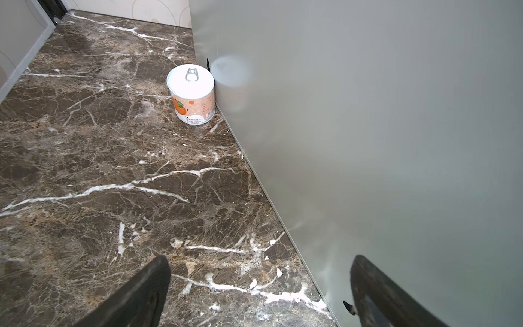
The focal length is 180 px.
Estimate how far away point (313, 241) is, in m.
0.220
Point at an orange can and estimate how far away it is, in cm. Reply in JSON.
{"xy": [190, 96], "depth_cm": 29.6}
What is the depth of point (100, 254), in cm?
23.5
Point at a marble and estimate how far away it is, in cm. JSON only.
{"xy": [99, 184], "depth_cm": 27.1}
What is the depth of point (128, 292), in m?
0.069
